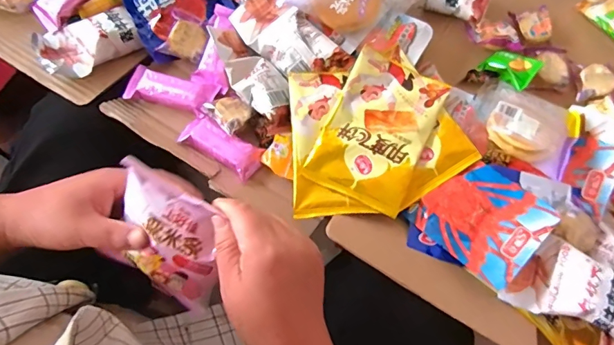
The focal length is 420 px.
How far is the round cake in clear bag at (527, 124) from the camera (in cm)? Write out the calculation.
Edges: (474, 103), (568, 146)
Actual size ≈ 11.2 cm
Size in the image = √((568 − 474)² + (146 − 103)²) = 103 px
Depth = focal length × actual size / size in the image = 420 × 11.2 / 103 = 45.7 cm
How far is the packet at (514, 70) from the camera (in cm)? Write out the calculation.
Edges: (486, 57), (531, 81)
Actual size ≈ 5.7 cm
Size in the image = √((531 − 486)² + (81 − 57)²) = 51 px
Depth = focal length × actual size / size in the image = 420 × 5.7 / 51 = 46.9 cm
